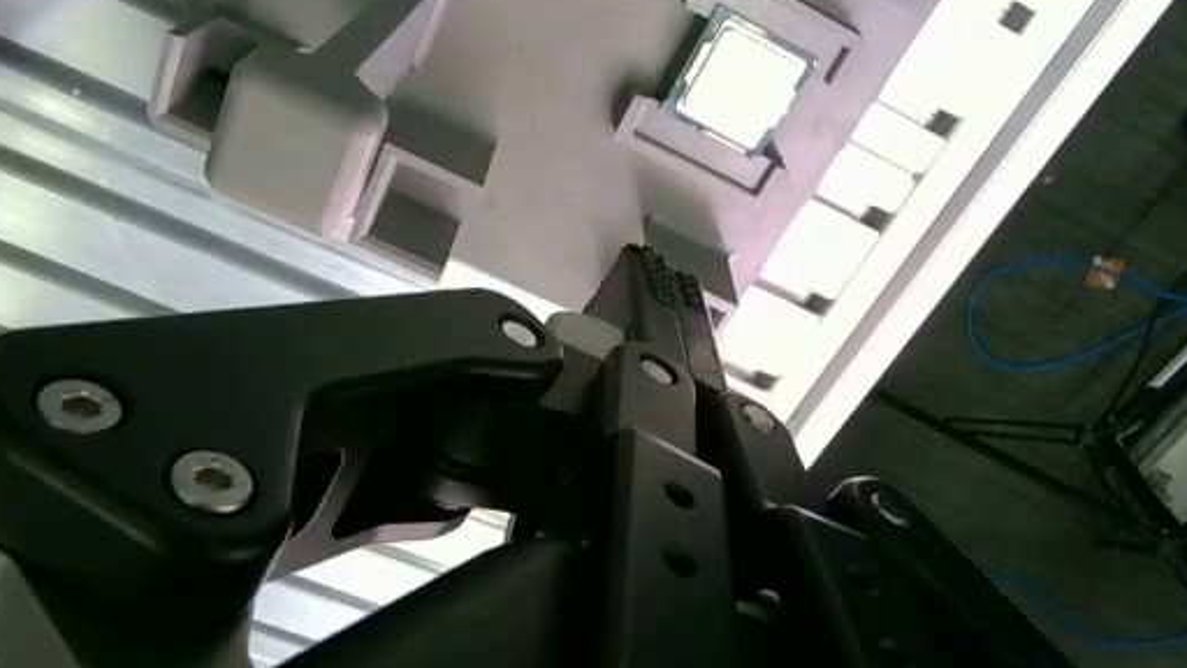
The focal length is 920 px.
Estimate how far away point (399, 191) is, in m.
0.33
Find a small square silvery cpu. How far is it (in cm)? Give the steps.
Location: (738, 84)
Endpoints: (711, 133), (767, 34)
Apparent size = √((767 − 711)² + (133 − 34)²) = 114 px
Actual size ≈ 3.5 cm
Depth = focal length × actual size / apparent size = 920 × 3.5 / 114 = 28.2 cm
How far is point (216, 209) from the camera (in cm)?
34.3
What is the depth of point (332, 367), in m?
0.09
